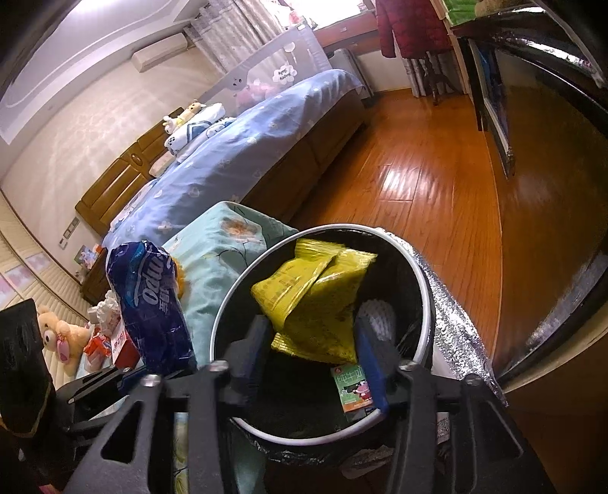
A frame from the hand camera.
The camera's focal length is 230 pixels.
Range to the spot at pixel (212, 105)?
148.1 centimeters.
Which lies at the greater depth: the spot at pixel (118, 296) or the spot at pixel (203, 339)?
The spot at pixel (203, 339).
what is distance of the bin at (228, 315) to the camera
23.8 centimeters.
How far into the scene is the spot at pixel (436, 387), counting from the camera?
6.5 centimeters.
